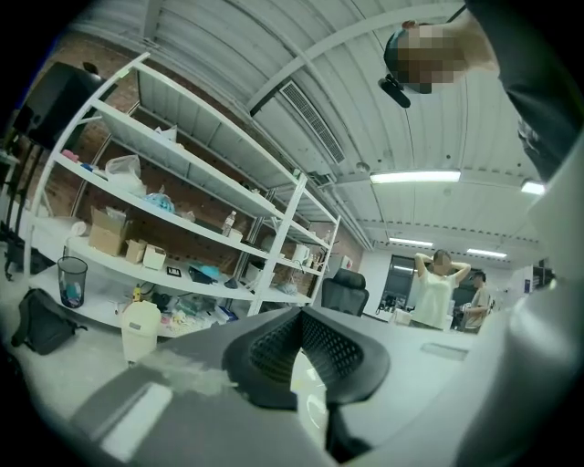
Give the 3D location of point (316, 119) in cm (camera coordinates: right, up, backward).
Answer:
(24.0, 136.5, -130.4)

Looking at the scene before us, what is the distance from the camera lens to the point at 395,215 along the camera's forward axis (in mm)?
2743

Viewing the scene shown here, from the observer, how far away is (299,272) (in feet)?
8.11

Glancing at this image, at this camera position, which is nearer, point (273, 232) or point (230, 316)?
point (230, 316)

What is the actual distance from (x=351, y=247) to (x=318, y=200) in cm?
211.3

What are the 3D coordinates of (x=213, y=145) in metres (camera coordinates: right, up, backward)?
(-0.859, 0.950, -1.156)

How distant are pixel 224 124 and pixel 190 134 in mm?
623

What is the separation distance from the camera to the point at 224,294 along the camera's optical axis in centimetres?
96.7

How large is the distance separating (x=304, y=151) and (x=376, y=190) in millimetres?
1541

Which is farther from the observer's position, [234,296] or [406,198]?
[406,198]

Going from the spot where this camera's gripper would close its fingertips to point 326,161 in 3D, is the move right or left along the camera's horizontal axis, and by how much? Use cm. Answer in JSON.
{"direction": "right", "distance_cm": 43.6}

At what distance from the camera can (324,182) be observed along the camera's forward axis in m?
2.24

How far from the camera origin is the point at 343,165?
2103 millimetres

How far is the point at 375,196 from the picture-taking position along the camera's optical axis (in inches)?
97.51

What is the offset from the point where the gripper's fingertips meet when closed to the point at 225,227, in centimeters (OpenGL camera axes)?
(-56.5, 12.3, -92.1)

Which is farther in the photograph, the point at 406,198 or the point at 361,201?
the point at 361,201

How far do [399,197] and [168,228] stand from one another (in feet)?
11.39

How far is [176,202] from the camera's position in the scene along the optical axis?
1119mm

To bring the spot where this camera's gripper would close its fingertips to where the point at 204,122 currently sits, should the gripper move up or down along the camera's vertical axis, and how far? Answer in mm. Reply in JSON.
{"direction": "up", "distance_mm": 1029}

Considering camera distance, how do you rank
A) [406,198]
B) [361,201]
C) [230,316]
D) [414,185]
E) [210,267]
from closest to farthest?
1. [210,267]
2. [230,316]
3. [414,185]
4. [406,198]
5. [361,201]

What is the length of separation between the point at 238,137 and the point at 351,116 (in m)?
1.35

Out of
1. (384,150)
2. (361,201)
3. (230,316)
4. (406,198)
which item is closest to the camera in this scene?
(230,316)

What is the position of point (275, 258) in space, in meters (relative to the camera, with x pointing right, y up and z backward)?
(-0.194, -0.213, -1.289)

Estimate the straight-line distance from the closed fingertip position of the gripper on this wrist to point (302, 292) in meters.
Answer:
2.68

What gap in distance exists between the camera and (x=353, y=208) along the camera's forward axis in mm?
3201

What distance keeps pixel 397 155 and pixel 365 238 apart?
8.740ft

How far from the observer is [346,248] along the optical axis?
3737 mm
